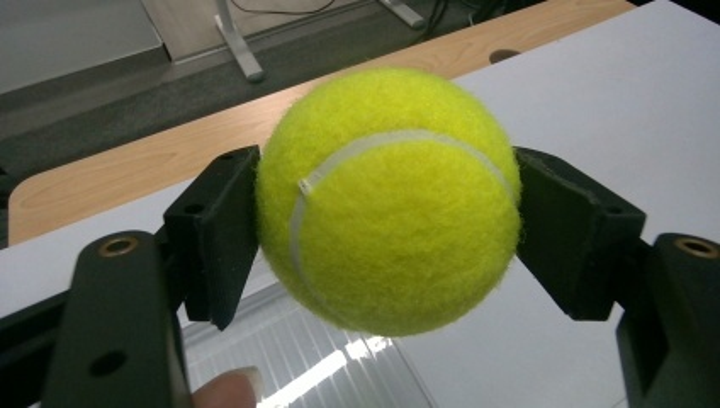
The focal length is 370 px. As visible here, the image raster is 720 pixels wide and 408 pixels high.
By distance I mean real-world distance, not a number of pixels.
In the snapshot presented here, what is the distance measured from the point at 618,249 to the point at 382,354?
185mm

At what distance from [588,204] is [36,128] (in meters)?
1.731

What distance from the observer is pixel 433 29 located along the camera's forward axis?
1.740 metres

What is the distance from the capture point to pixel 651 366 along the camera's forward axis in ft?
0.216

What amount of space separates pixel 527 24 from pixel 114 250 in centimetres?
58.7

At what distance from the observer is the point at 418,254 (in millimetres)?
81

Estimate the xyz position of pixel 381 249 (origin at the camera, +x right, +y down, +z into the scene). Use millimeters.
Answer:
(5, 10, 81)

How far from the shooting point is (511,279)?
0.265m

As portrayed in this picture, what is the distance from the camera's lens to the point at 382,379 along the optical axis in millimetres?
226

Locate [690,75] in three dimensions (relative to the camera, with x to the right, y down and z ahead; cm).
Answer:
(37.4, -14.4, 41.1)

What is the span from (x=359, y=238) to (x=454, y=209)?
22mm

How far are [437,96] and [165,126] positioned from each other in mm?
1440

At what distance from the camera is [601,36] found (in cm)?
45.7

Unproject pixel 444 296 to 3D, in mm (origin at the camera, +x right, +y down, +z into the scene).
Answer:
(20, 22, 87)

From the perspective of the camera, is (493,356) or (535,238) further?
(493,356)

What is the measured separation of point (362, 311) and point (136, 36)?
1881 millimetres

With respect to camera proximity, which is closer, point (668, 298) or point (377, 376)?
point (668, 298)

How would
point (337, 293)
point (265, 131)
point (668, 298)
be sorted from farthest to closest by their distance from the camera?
point (265, 131) > point (337, 293) > point (668, 298)

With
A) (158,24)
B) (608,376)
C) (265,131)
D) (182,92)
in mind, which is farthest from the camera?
(158,24)

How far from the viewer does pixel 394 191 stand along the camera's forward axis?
0.259 feet

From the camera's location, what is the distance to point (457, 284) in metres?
0.086

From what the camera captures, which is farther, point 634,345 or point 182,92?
point 182,92

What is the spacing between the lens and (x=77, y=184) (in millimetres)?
345
